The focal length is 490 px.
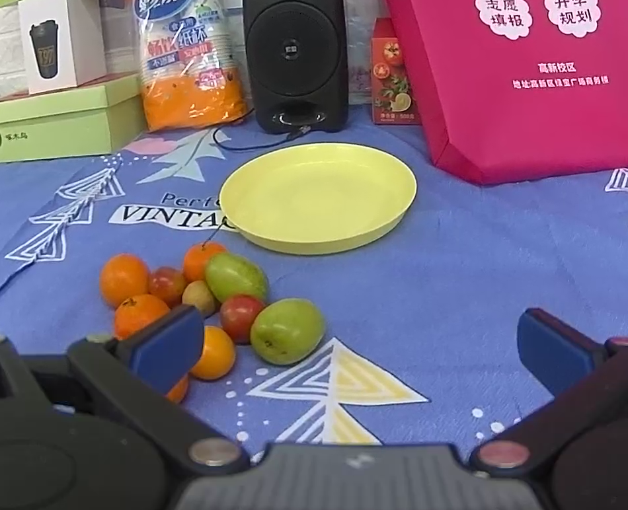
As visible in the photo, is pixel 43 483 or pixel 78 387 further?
pixel 78 387

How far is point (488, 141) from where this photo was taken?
0.443 meters

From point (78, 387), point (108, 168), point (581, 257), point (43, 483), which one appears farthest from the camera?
point (108, 168)

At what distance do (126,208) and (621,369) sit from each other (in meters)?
0.483

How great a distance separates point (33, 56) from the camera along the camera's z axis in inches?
23.52

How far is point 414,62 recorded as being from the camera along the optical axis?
0.493 metres

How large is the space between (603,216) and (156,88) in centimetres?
57.1

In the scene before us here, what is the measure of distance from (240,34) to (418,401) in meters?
0.602

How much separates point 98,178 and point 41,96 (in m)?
0.174

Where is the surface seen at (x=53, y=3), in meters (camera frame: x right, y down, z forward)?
(-0.381, -0.338, 0.559)

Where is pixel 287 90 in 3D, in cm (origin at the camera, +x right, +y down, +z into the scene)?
(-3.5, -20.1, 58.2)

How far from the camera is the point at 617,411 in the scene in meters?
0.066

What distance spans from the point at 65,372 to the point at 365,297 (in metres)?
0.279

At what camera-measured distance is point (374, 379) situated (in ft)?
0.899

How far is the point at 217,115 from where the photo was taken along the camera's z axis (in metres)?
0.641

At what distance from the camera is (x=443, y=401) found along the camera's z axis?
25.1cm

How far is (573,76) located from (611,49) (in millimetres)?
66

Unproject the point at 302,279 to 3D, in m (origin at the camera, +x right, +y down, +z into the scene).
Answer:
(-0.009, 0.019, 0.372)

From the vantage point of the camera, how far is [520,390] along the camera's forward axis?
248 mm

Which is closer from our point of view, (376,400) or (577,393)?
(577,393)

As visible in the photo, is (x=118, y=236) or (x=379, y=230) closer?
(x=379, y=230)

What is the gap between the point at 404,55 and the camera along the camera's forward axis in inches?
20.59

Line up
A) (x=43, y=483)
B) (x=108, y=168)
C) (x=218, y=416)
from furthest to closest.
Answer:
1. (x=108, y=168)
2. (x=218, y=416)
3. (x=43, y=483)
